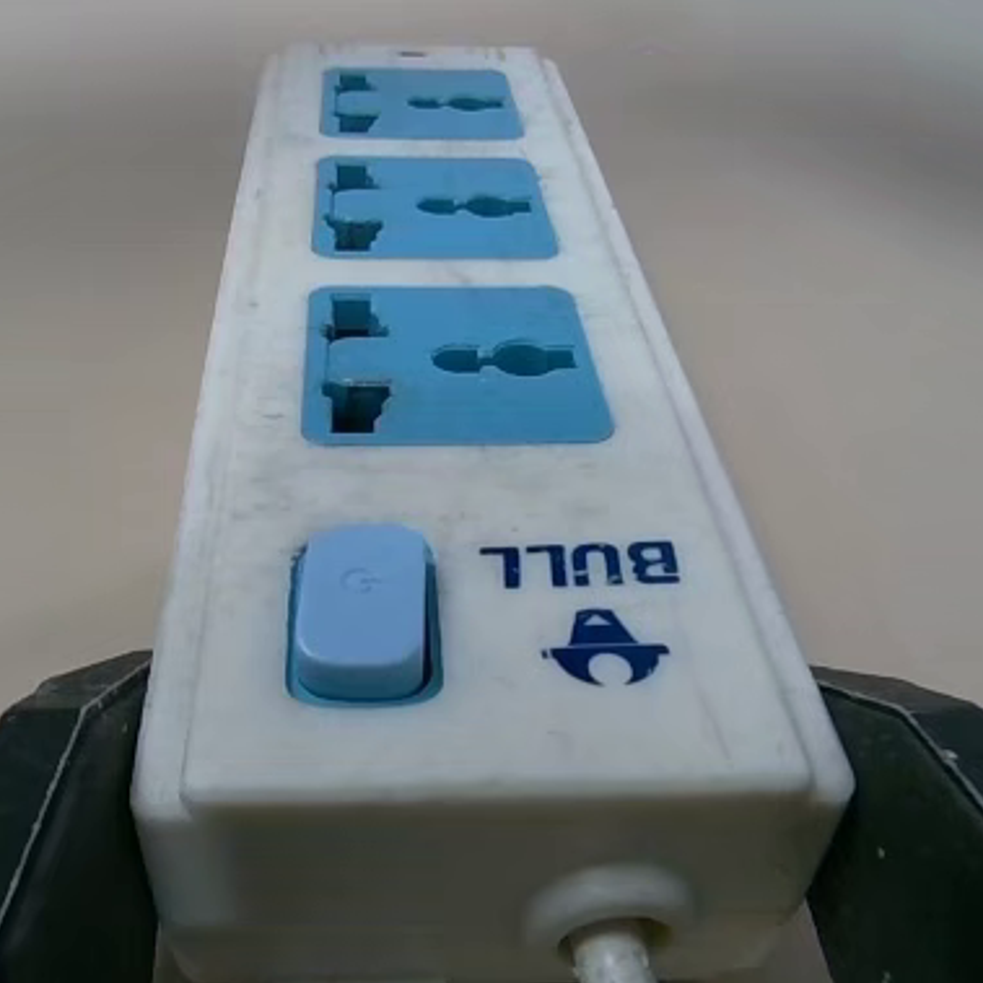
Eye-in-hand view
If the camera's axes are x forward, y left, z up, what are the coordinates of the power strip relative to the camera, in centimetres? (7.6, -0.7, -0.8)
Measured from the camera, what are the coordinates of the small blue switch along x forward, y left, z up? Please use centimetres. (8.0, 0.2, 0.1)
